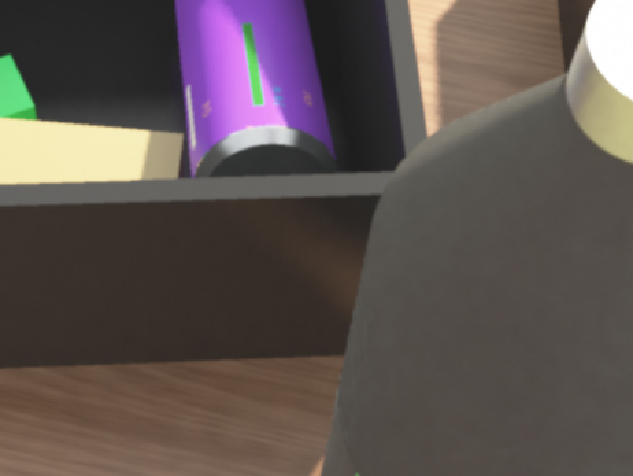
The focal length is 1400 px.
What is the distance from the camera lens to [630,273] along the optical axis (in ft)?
0.856

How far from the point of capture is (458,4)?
64.0cm

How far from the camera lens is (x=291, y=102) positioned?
507 mm

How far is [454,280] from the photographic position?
0.279 meters

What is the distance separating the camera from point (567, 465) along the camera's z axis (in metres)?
0.288

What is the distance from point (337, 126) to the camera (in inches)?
23.57

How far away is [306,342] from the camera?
53.6cm
